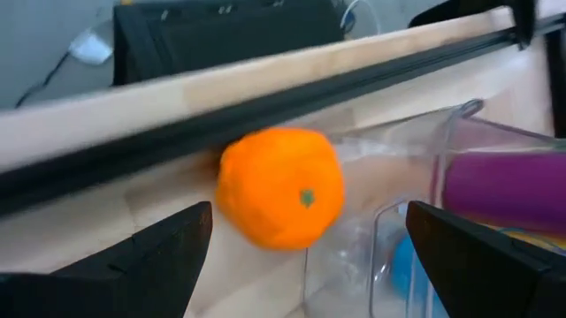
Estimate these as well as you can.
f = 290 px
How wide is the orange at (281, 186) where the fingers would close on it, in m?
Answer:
0.069 m
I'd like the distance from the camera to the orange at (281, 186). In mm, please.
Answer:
139 mm
